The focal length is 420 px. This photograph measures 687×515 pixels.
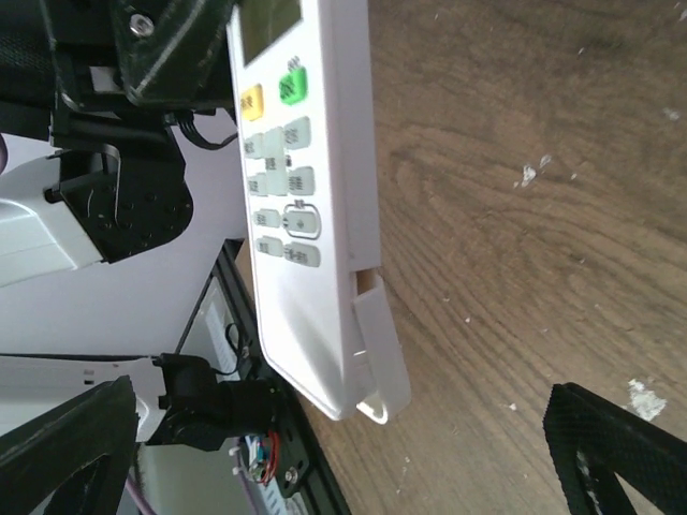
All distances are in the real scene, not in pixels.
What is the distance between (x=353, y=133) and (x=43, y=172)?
0.799 ft

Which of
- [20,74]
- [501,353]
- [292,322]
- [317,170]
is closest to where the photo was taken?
[317,170]

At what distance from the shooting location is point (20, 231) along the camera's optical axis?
23.1 centimetres

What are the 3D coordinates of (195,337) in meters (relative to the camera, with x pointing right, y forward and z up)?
(-0.259, 0.744, -0.143)

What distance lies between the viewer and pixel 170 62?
0.129 meters

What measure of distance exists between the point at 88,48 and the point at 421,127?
299mm

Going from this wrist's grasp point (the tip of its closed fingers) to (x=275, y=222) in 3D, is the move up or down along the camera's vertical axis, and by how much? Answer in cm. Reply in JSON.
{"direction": "up", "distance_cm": 4.3}

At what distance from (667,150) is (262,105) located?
0.809 feet

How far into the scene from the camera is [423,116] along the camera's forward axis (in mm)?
395

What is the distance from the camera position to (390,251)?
1.314 feet

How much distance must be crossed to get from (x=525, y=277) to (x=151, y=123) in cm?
25.7

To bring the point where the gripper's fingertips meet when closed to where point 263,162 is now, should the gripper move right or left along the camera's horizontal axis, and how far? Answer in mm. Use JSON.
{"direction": "left", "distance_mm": 22}

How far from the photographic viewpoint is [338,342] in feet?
0.300

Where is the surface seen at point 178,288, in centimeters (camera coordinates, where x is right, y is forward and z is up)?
(-28.4, 73.0, -5.4)

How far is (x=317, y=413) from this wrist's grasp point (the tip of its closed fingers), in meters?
0.377

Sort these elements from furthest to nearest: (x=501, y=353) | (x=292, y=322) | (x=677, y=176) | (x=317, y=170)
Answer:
(x=501, y=353) → (x=677, y=176) → (x=292, y=322) → (x=317, y=170)

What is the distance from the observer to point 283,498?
46.2 cm

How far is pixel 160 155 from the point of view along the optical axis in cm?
24.1

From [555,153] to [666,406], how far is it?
0.549 ft

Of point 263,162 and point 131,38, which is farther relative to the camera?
point 131,38

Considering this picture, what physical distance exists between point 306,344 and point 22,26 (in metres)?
0.193

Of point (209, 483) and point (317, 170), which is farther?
point (209, 483)

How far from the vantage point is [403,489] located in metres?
0.344

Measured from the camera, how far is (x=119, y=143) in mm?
231

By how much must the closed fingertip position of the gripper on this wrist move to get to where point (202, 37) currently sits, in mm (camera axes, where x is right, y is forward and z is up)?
(-43, 28, 100)

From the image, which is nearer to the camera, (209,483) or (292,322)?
(292,322)

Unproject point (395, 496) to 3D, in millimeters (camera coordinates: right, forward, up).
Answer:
(45, 349, -201)
